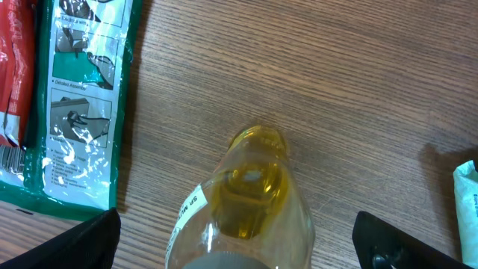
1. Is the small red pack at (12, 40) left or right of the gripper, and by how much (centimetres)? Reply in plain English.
Centering the tool tip on the small red pack at (12, 40) calls for a sideways translation of 17.0 centimetres to the left.
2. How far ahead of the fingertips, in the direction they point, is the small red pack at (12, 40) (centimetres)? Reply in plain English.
The forward offset of the small red pack at (12, 40) from the gripper's fingertips along the gripper's axis is 12.1 centimetres.
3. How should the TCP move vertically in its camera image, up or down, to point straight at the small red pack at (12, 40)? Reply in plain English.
Pointing the TCP at the small red pack at (12, 40) means moving it in the image up.
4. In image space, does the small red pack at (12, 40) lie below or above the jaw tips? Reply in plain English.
The small red pack at (12, 40) appears above the jaw tips in the photo.
